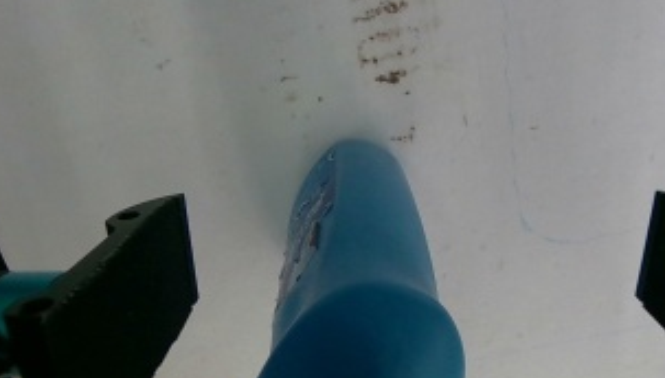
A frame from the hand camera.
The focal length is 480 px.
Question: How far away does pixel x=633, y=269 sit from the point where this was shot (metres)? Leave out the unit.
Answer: 0.286

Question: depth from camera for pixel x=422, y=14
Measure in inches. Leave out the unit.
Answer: 9.5

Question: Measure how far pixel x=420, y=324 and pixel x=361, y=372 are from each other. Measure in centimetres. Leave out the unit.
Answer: 1.9

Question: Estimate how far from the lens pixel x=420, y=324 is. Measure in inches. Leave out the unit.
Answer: 4.6

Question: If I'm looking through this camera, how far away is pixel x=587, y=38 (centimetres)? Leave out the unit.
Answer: 24.3

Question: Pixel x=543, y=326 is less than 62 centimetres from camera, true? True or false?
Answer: true

